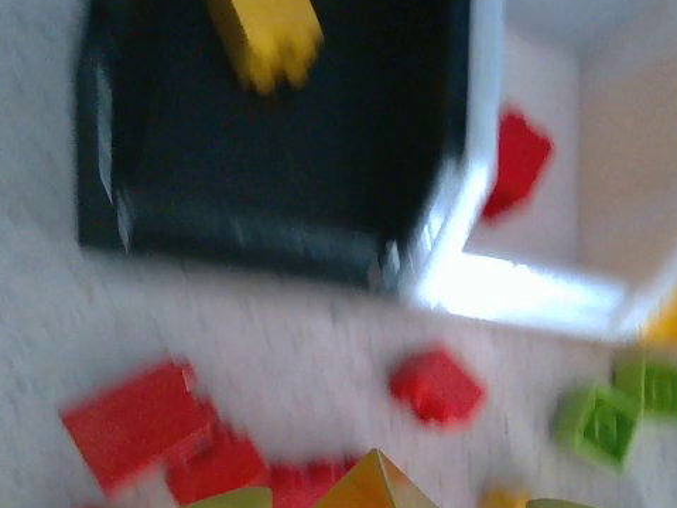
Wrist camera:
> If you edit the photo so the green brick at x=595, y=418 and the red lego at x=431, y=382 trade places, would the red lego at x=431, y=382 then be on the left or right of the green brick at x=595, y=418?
right
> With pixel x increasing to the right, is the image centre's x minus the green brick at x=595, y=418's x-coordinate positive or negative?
negative
